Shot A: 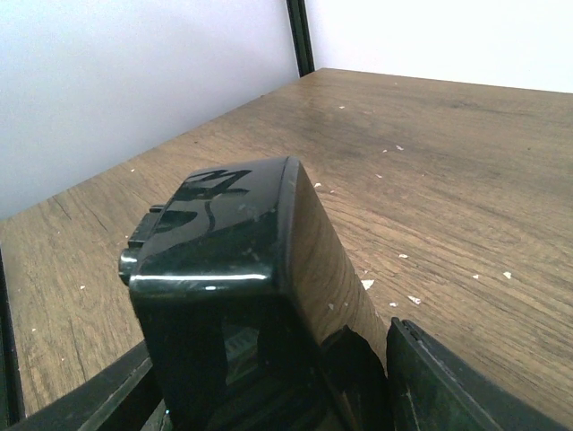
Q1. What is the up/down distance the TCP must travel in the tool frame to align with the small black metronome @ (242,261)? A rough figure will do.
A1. Looks like 4cm up.

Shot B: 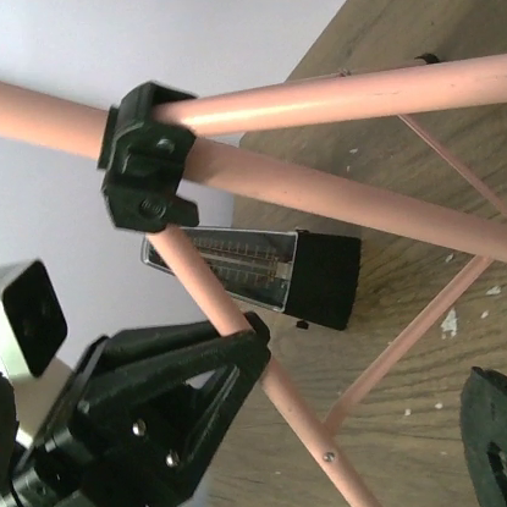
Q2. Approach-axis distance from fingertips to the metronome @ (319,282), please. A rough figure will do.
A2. About 32cm.

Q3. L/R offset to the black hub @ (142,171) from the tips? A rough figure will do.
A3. Approximately 3cm to the left.

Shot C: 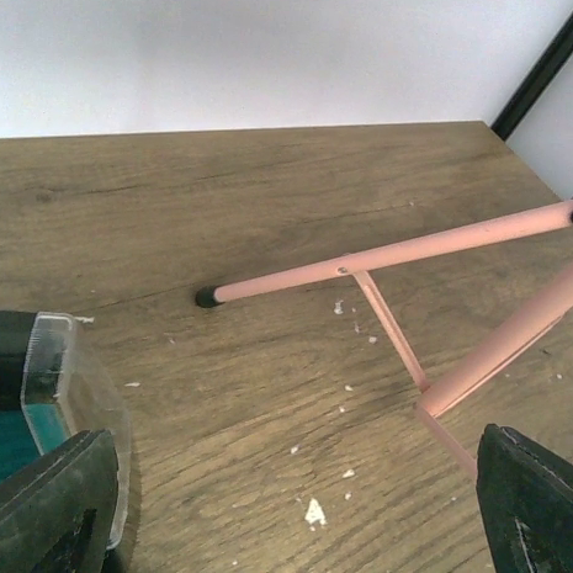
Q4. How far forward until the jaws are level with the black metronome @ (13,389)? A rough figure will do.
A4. 5cm along the approach axis.

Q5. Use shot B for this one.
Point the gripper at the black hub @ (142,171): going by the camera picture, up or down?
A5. In the picture, up.

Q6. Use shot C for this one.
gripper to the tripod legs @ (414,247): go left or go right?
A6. Right, as far as I can tell.

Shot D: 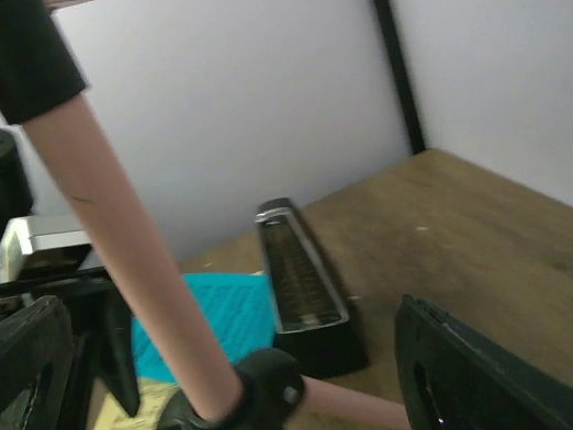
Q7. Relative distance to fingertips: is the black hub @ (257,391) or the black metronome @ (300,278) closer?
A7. I'd say the black hub.

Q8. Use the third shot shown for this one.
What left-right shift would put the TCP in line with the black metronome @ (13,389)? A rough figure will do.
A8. Approximately 9cm to the left.

